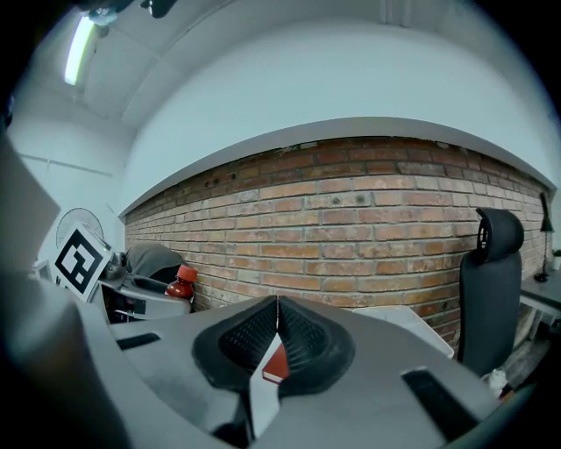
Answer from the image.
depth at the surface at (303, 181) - 47.2cm.
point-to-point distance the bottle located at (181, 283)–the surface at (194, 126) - 78.7cm.
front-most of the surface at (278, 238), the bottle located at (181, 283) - The bottle located at (181, 283).
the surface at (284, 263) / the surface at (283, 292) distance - 11.2cm.
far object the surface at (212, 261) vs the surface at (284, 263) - The surface at (212, 261).
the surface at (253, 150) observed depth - 47.3cm.
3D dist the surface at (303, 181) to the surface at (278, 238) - 23.2cm.
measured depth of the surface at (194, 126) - 53.0cm.
